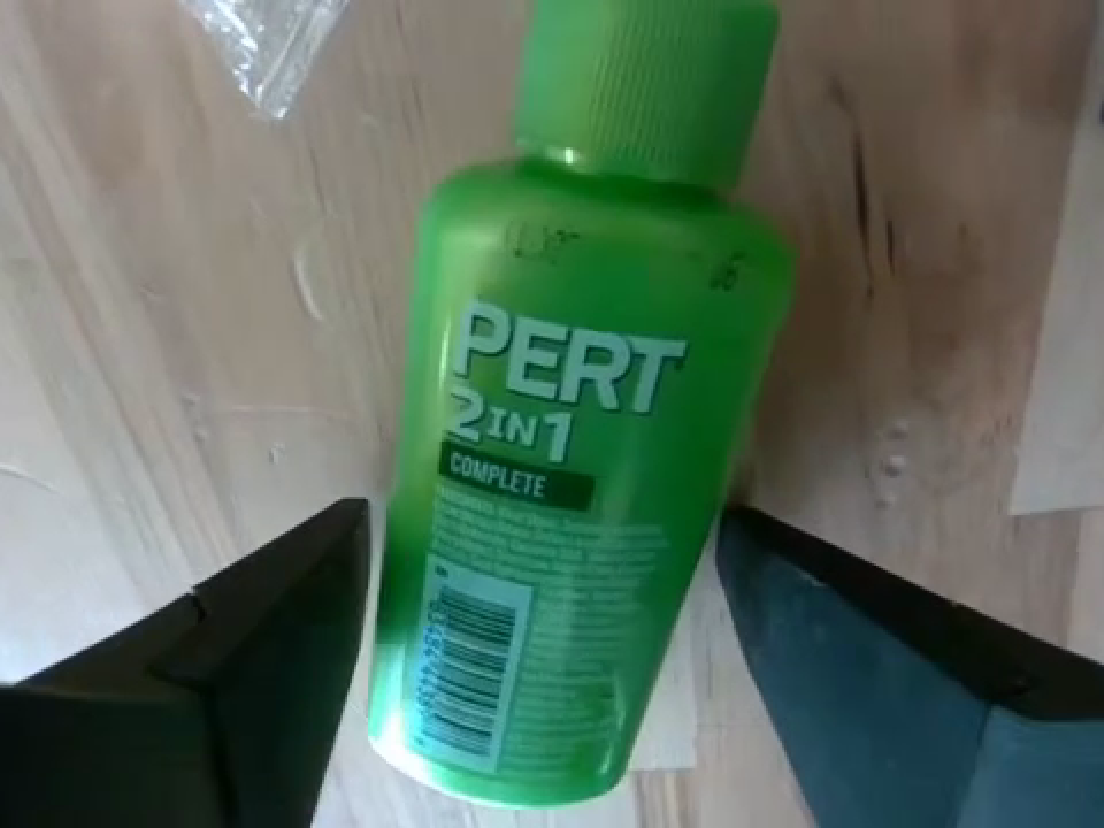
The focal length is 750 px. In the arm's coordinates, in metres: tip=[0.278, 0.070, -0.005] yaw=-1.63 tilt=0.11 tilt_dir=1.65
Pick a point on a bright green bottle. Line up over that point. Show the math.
Bright green bottle: at (571, 438)
Going straight down, the gripper lands at: (552, 551)
Offset right in the picture ≈ 0.001 m
Offset up in the picture ≈ 0.029 m
Picture right, in the arm's axes = (cos(yaw), sin(yaw)) = (cos(-1.63), sin(-1.63)) = (-0.059, -0.998)
Picture up, in the arm's axes = (-sin(yaw), cos(yaw)) = (0.998, -0.059)
Move = offset right × picture right + offset up × picture up = 0.001 × (-0.059, -0.998) + 0.029 × (0.998, -0.059) = (0.029, -0.003) m
Target = tip + move = (0.278, 0.070) + (0.029, -0.003) = (0.307, 0.067) m
Length of the move = √(0.029² + (-0.003)²) = 0.029 m
Already lined up (within 0.02 m)? 0.029 ≥ 0.02, so no
